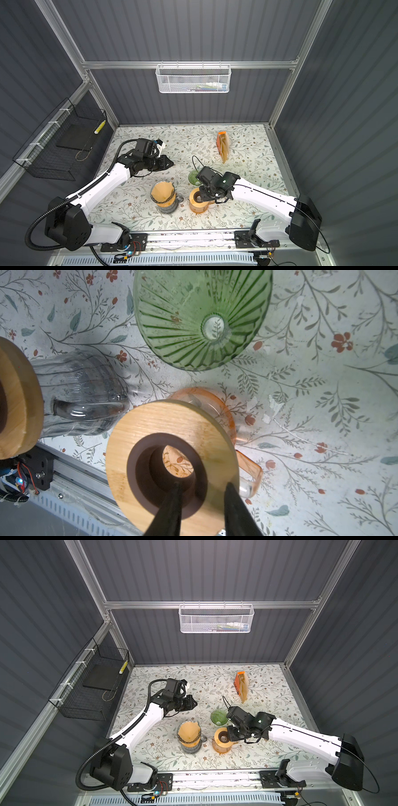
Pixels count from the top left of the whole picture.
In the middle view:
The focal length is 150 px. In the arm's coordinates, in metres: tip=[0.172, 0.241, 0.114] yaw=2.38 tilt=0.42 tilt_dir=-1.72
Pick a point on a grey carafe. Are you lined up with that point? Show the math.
Grey carafe: pixel (80, 392)
Going straight down, the gripper lands at: (203, 485)
Error right in the image ≈ -0.148 m
Error up in the image ≈ 0.052 m
Image right, in the arm's axes = (cos(yaw), sin(yaw)) = (cos(2.38), sin(2.38)) = (-0.724, 0.690)
Image up, in the arm's axes = (-sin(yaw), cos(yaw)) = (-0.690, -0.724)
Move = error right × image right + error up × image up = -0.148 × (-0.724, 0.690) + 0.052 × (-0.690, -0.724) = (0.071, -0.140) m
New position = tip + move = (0.172, 0.241) + (0.071, -0.140) = (0.243, 0.101) m
Distance to move = √(0.071² + (-0.140)²) = 0.157 m
Lined up (within 0.02 m)? 0.157 ≥ 0.02, so no
